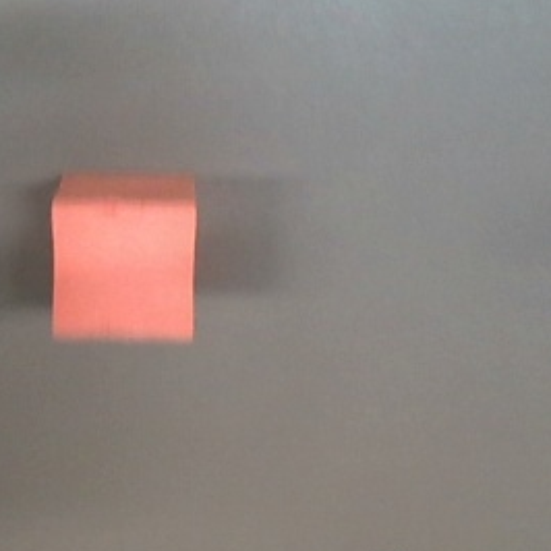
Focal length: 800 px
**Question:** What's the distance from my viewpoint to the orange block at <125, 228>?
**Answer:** 33.6 centimetres

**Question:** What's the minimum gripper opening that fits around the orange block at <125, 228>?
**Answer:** 5.9 centimetres

